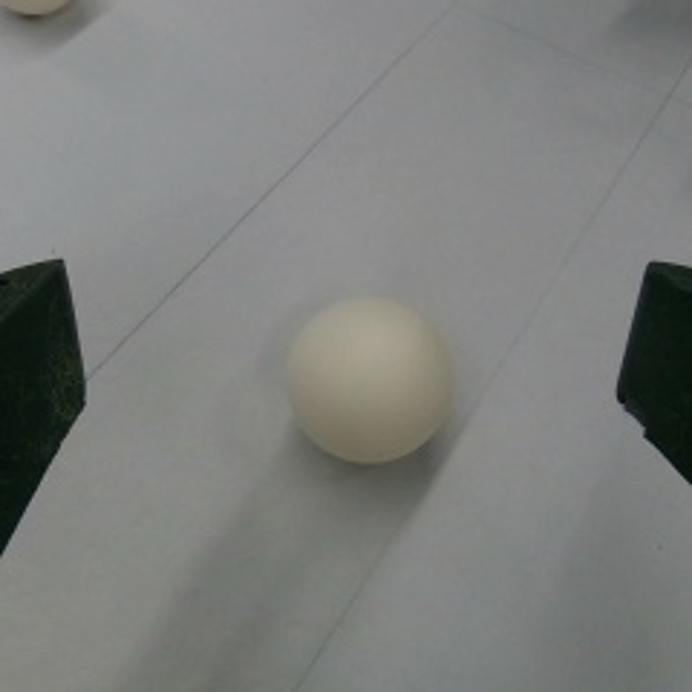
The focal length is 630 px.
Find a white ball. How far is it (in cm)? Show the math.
Position in the image: (367, 367)
Opposite edges: (370, 298), (370, 462)
Size in pixels = 462 − 298 = 164 px
Physical size ≈ 3.9 cm
Distance = focal length × physical size ÷ size in pixels = 630 × 3.9 ÷ 164 = 15.0 cm
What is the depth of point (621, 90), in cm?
23.6
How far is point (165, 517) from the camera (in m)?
0.156
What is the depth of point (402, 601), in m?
0.148
